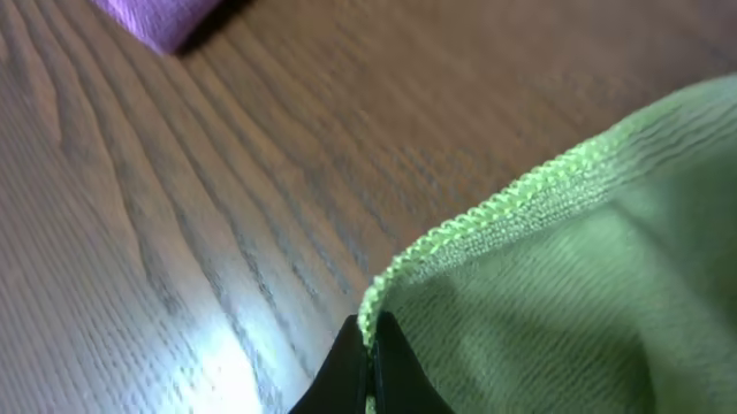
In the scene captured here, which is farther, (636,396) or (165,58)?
(165,58)

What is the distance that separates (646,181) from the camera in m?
0.110

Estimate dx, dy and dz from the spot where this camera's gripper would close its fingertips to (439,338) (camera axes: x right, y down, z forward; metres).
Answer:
(0.023, 0.005, 0.017)

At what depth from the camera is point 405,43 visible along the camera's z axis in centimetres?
13.8

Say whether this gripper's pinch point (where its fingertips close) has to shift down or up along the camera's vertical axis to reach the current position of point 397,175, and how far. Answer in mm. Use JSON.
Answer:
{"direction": "up", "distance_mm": 45}

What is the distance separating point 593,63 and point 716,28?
0.037 metres

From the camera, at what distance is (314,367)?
11.8 centimetres

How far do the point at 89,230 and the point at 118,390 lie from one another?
62 mm

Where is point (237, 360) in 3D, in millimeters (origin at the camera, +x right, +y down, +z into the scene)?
(-42, 52, 123)

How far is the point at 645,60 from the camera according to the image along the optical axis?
0.120m

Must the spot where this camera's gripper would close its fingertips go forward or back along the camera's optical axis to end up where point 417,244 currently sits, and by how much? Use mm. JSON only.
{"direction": "forward", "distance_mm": 21}

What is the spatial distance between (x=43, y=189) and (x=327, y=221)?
0.127 meters

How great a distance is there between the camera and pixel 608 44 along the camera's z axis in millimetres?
123

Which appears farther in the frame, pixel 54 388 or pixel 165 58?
pixel 165 58

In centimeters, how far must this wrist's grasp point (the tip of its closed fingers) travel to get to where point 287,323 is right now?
3.8

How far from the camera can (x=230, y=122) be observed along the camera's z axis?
0.145m

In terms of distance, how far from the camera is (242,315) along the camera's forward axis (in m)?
0.127

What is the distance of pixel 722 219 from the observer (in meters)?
0.104

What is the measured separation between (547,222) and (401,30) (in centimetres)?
8.7

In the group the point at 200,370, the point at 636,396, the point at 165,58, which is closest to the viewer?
the point at 636,396

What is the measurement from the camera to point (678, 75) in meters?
0.117

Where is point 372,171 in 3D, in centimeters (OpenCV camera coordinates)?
(0.3, -1.2, 12.9)

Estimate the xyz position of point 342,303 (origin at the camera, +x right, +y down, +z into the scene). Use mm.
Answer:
(-7, 32, 121)

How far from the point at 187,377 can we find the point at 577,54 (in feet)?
0.561

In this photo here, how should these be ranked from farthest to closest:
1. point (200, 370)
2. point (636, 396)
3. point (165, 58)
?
point (165, 58) > point (200, 370) > point (636, 396)

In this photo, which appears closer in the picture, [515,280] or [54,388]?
[515,280]

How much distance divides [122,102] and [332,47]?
0.093m
